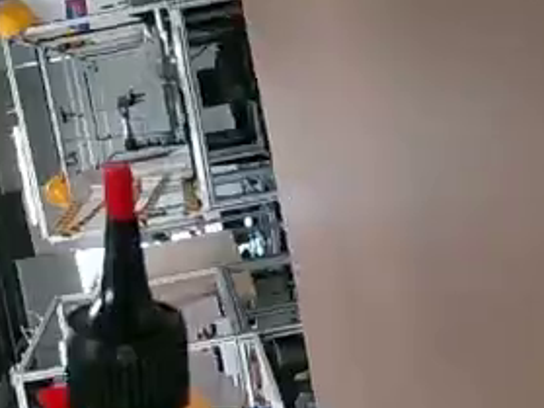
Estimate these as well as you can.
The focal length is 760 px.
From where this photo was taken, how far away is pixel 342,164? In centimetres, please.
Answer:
roughly 74.0 centimetres
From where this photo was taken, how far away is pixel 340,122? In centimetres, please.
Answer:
roughly 70.4 centimetres
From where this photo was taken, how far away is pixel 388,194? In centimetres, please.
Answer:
roughly 59.7 centimetres
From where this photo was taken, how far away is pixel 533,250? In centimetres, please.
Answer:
roughly 36.8 centimetres
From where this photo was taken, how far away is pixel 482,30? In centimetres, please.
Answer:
roughly 37.2 centimetres
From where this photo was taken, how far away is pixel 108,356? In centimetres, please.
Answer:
roughly 12.0 centimetres
